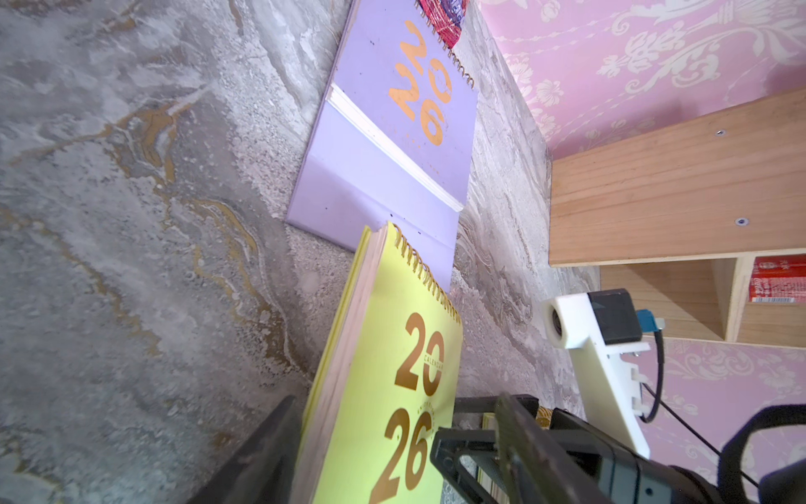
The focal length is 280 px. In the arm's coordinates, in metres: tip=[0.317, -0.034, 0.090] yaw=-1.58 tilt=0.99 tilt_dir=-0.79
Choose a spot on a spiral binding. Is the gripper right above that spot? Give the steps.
Spiral binding: at (457, 64)
Spot straight below the gripper: (365, 395)
Error right in the picture ≈ 0.151 m
Error up in the picture ≈ 0.253 m
Picture right, in the arm's axes = (cos(yaw), sin(yaw)) = (cos(-1.58), sin(-1.58)) = (-0.009, -1.000)
Picture up, in the arm's axes = (-sin(yaw), cos(yaw)) = (1.000, -0.009)
Move = error right × picture right + error up × picture up = 0.151 × (-0.009, -1.000) + 0.253 × (1.000, -0.009) = (0.252, -0.153) m
Goal = tip + move = (0.317, -0.034) + (0.252, -0.153) = (0.569, -0.187) m
Distance to move = √(0.252² + (-0.153)²) = 0.295 m
Lined up (within 0.02 m)? 0.295 ≥ 0.02, so no
